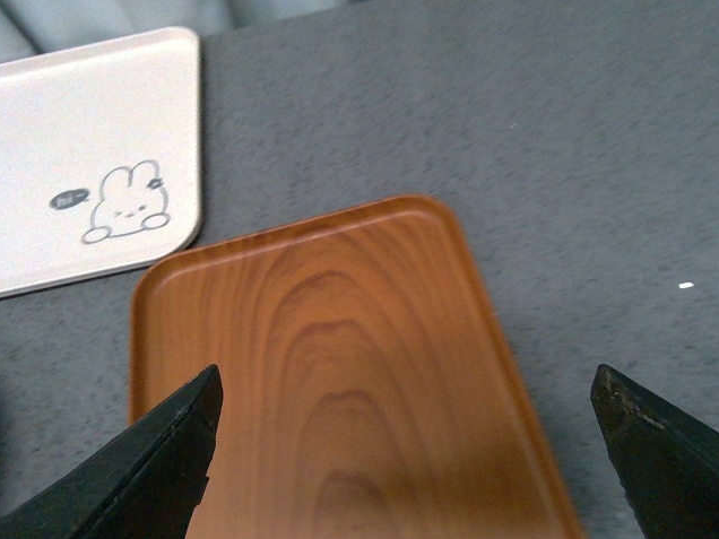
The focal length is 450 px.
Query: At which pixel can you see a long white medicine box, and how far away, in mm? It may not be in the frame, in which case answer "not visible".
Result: not visible
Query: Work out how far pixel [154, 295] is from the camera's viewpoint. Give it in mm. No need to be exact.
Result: 296 mm
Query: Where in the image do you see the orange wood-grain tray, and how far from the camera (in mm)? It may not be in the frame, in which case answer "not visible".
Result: [337, 372], 259 mm
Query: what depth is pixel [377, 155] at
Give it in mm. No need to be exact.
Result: 341 mm
